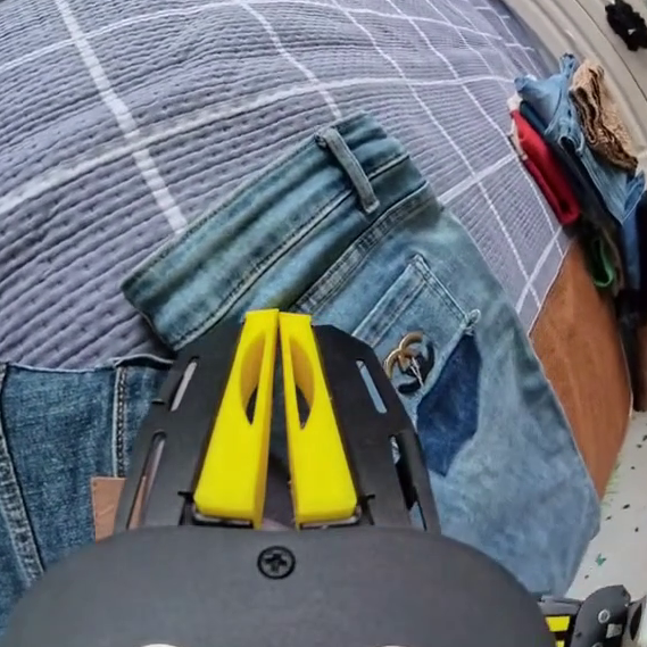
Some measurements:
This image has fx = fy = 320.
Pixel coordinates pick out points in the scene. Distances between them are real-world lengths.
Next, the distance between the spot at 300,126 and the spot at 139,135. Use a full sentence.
A string stretched from the spot at 300,126 to the spot at 139,135 would measure 19.1 centimetres.
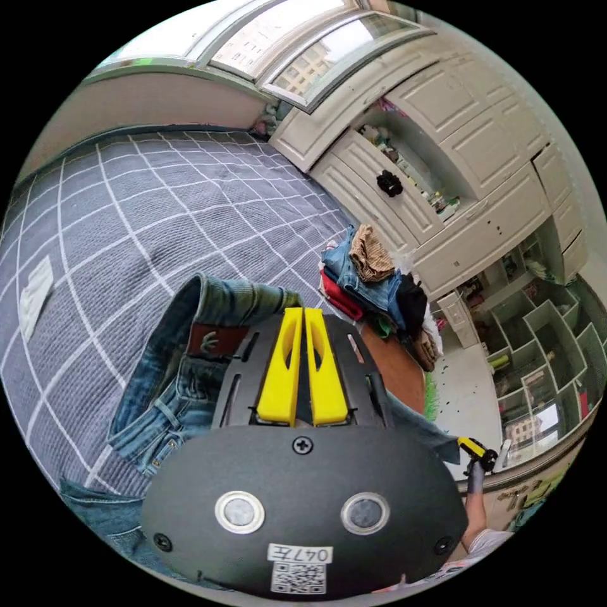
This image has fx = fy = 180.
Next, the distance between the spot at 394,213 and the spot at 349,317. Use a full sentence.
A string stretched from the spot at 394,213 to the spot at 349,317 would measure 131.7 centimetres.
